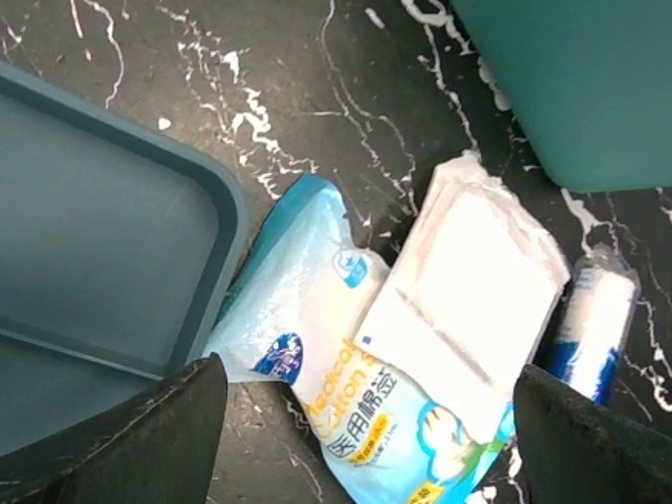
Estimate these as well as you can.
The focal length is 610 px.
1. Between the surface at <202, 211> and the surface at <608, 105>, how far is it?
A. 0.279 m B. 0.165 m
B
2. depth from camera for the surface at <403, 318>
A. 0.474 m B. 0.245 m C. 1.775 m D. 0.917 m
B
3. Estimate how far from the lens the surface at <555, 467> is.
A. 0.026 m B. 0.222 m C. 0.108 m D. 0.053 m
C
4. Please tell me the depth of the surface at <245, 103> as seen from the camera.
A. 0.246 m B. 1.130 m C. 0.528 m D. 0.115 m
A
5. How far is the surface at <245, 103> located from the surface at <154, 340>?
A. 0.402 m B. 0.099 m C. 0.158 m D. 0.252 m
B
